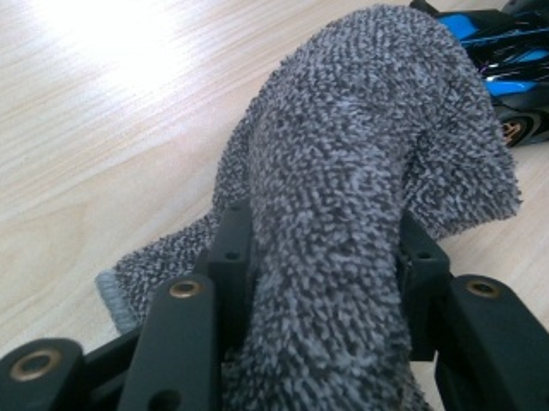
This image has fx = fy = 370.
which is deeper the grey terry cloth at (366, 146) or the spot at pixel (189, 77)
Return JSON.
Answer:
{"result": "spot at pixel (189, 77)"}
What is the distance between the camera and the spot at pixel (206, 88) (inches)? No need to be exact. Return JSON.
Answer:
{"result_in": 7}
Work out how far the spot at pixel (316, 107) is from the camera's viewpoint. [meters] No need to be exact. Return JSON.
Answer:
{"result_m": 0.08}
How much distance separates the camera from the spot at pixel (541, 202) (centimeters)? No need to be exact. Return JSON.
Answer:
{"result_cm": 15}
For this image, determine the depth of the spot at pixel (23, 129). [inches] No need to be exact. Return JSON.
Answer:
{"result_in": 7}
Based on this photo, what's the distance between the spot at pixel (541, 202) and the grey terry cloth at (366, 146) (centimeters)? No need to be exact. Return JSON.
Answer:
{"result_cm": 12}
